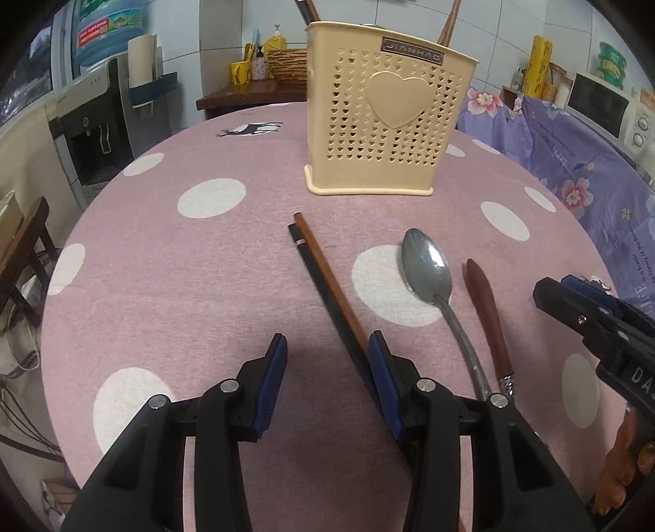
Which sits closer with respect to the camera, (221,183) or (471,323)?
(471,323)

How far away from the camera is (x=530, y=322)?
148mm

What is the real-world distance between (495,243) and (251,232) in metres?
0.221

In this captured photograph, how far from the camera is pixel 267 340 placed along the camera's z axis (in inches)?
5.20

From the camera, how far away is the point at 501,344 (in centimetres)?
13.0

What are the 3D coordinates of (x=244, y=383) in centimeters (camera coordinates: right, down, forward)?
(-3.1, 4.0, 8.2)

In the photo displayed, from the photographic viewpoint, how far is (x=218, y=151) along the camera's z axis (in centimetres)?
28.3

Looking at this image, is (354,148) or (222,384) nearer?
(222,384)

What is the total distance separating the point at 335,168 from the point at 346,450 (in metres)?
0.205

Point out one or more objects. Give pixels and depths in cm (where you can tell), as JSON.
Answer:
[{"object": "microwave", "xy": [606, 107]}, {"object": "pink dotted table", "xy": [164, 266], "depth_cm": 15.8}, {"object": "wooden-handled spoon", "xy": [485, 311], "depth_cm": 14.5}, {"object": "water dispenser", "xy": [94, 135]}, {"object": "cream utensil holder", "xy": [389, 123], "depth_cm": 17.2}, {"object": "metal spoon", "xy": [426, 266], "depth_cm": 15.3}]

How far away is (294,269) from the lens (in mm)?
165

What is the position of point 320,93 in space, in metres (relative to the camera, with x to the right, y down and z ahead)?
(-0.006, -0.132, 0.148)

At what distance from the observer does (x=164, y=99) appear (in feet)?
1.923

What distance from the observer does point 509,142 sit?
58.1cm

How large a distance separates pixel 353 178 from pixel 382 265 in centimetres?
9.3

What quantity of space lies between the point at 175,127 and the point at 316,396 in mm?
1026

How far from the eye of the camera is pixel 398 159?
0.203 m

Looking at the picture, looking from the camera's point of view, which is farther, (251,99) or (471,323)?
(251,99)
